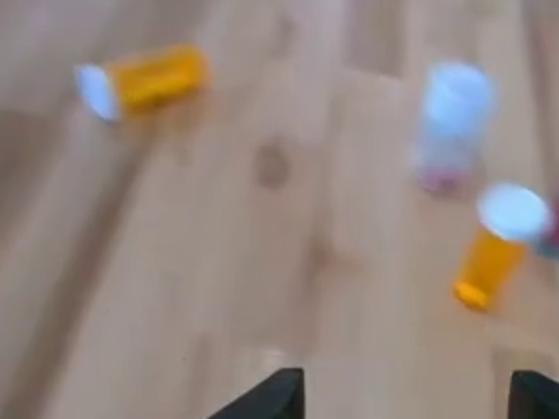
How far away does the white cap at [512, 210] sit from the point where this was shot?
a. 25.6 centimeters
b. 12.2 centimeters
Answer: a
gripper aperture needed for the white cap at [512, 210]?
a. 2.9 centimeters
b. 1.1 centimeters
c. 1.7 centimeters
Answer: a
